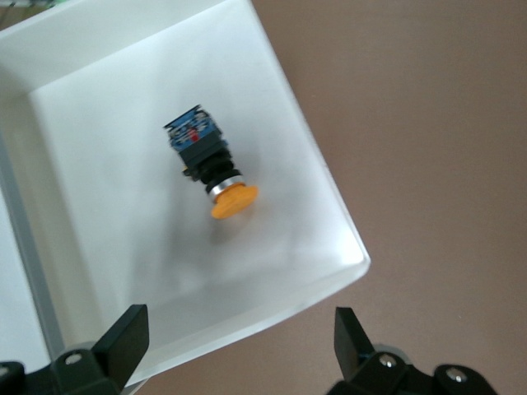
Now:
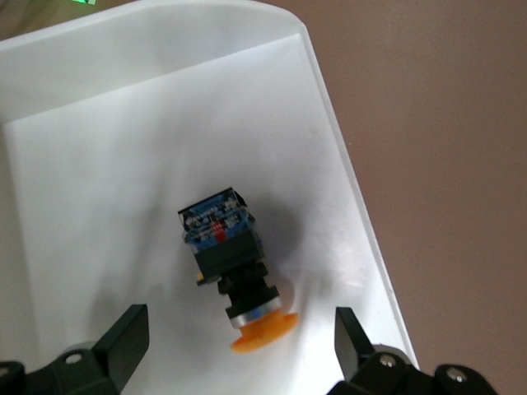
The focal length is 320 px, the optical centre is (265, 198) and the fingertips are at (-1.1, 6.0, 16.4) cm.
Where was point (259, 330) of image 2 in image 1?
[230, 197]
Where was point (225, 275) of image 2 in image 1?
[201, 164]
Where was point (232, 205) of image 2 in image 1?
[201, 115]
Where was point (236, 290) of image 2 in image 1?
[210, 174]
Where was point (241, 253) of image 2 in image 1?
[211, 146]
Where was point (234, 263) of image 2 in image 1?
[206, 154]
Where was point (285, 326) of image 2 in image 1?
[249, 194]
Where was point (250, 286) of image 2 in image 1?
[220, 169]
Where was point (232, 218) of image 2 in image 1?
[202, 124]
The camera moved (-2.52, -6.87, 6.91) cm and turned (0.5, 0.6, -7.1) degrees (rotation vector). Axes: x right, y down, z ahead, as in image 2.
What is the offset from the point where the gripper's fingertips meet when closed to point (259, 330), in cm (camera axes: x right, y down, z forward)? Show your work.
Same point in image 1: (230, 197)
Lens distortion: small
Corrected for the turn = (230, 197) rotated by (-0.5, -0.6, 7.1) degrees = (227, 195)
Parallax in y = 195 - 330 = -135 px
Pixels from centre = 195 - 198 = -3 px
Depth = (focal length × move down - pixels from centre × move ahead) / parallax = (320 × (-6.87) - (-3) × 6.91) / (-135) = (-2198.4 - (-20.73)) / (-135) = -2177.67 / (-135) = 16.1 cm
Right of the camera = (x - centre x) × depth / focal length = (259 - 265) × 16.1 / 320 = -0.3 cm
Down from the camera = (y - centre y) × depth / focal length = (330 - 198) × 16.1 / 320 = 6.6 cm
From the fingertips = (right, down, depth) - fingertips = (-0.3, 6.6, 16.1) - (-1.1, 6.0, 16.4) = (0.8, 0.6, -0.3) cm
Would the fingertips close on that exact spot? yes
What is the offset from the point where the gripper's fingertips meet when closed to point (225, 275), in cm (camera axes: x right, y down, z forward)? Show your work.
Same point in image 1: (201, 164)
Lens distortion: small
Corrected for the turn = (201, 164) rotated by (-0.5, -0.6, 7.1) degrees = (202, 159)
Parallax in y = 159 - 275 = -116 px
Pixels from centre = 159 - 198 = -39 px
Depth = (focal length × move down - pixels from centre × move ahead) / parallax = (320 × (-6.87) - (-39) × 6.91) / (-116) = (-2198.4 - (-269.49)) / (-116) = -1928.91 / (-116) = 16.6 cm
Right of the camera = (x - centre x) × depth / focal length = (225 - 265) × 16.6 / 320 = -2.1 cm
Down from the camera = (y - centre y) × depth / focal length = (275 - 198) × 16.6 / 320 = 4.0 cm
From the fingertips = (right, down, depth) - fingertips = (-2.1, 4.0, 16.6) - (-1.1, 6.0, 16.4) = (-1.0, -2.0, 0.2) cm
Would the fingertips close on that exact spot? no
